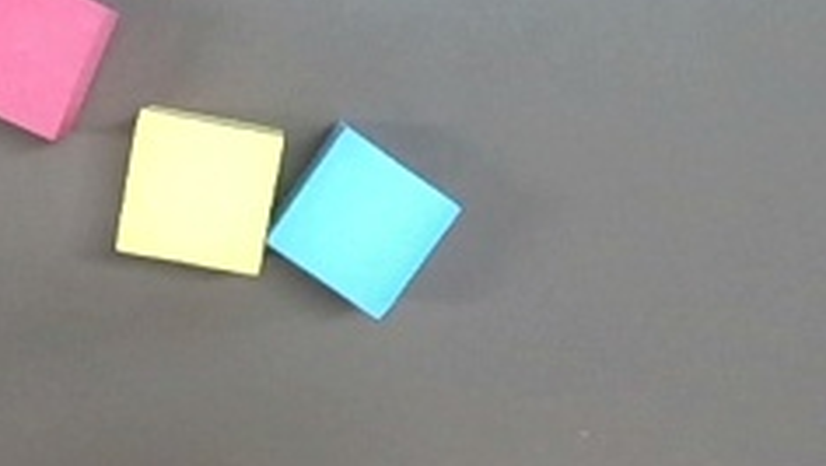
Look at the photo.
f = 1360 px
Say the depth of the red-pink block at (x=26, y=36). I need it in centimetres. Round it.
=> 56 centimetres or so.
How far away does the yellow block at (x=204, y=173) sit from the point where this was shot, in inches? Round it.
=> It's 22 inches away.
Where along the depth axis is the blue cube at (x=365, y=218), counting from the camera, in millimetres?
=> The depth is 575 millimetres.
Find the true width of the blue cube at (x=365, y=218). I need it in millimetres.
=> About 61 millimetres across.
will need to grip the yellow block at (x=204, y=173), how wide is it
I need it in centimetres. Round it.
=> Looks like 6 centimetres.
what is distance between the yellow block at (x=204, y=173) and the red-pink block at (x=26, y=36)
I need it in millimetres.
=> My estimate is 92 millimetres.
